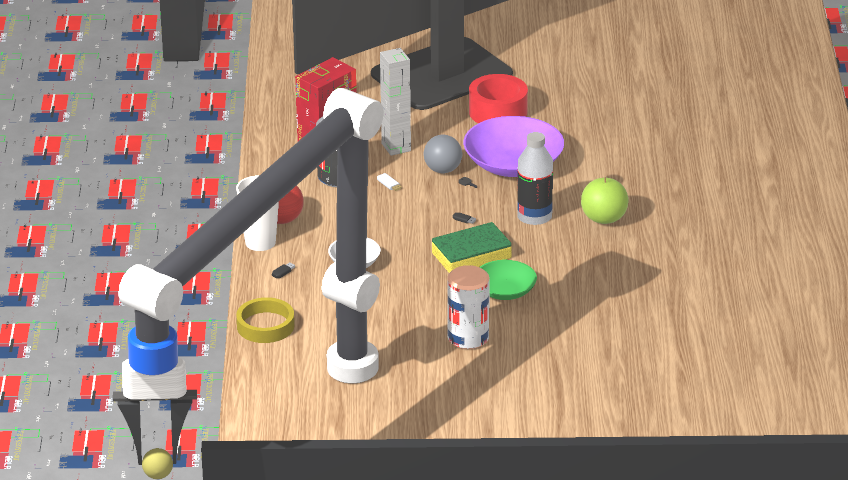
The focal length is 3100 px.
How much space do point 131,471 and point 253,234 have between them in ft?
2.327

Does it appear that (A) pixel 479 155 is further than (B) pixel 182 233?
No

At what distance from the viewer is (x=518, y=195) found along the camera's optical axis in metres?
5.205

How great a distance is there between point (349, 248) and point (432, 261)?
421 millimetres

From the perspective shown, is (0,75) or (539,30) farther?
(0,75)

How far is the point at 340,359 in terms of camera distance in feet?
15.881

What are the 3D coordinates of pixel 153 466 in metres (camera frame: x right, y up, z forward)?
(-0.391, -0.328, 4.481)

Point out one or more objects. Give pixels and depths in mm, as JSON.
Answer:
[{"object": "ball", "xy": [442, 153], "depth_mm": 5304}]

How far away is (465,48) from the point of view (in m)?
5.679

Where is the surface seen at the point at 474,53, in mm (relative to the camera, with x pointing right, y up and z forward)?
(92, 341, 5664)

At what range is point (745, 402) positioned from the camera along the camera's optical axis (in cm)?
479.8

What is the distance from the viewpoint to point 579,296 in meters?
5.038

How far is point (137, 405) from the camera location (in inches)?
174.27

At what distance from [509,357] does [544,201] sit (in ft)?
1.279

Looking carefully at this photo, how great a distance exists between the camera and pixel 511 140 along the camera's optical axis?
213.13 inches

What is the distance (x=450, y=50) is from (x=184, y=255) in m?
1.305

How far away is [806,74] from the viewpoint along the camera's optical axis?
18.415ft

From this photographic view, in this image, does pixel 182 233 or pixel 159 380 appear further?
pixel 182 233
